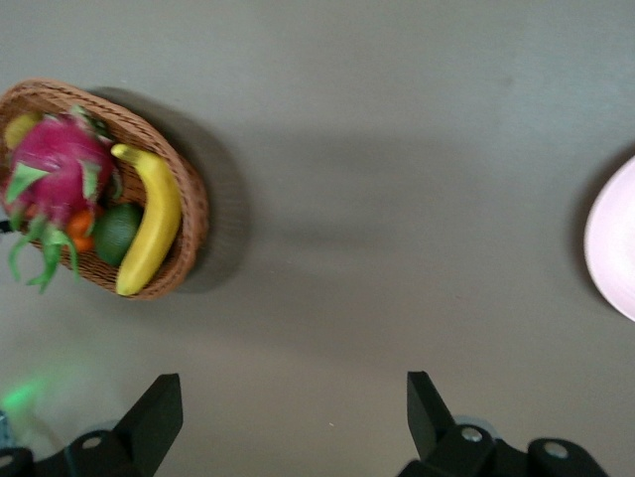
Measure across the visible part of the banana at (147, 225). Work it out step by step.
Physical size ≈ 16.0 cm
Edge pixels: (145, 151), (149, 279)
Size in pixels = √((149 - 145)² + (279 - 151)²) = 128 px
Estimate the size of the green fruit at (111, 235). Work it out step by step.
Physical size ≈ 7.7 cm
Edge pixels: (101, 257), (127, 204)
Size in pixels = √((127 - 101)² + (257 - 204)²) = 59 px
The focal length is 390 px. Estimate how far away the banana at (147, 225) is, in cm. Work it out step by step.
Distance from the camera = focal length × physical size / size in pixels = 390 × 16.0 / 128 = 48.8 cm
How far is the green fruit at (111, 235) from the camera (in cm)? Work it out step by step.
Distance from the camera = focal length × physical size / size in pixels = 390 × 7.7 / 59 = 50.9 cm
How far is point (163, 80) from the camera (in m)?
0.476
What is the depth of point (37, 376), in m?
0.754
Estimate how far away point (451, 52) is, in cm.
36.7
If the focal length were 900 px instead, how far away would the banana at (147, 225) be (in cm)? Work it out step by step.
Distance from the camera = focal length × physical size / size in pixels = 900 × 16.0 / 128 = 112.5 cm
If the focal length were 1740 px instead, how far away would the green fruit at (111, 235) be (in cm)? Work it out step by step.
Distance from the camera = focal length × physical size / size in pixels = 1740 × 7.7 / 59 = 227.1 cm
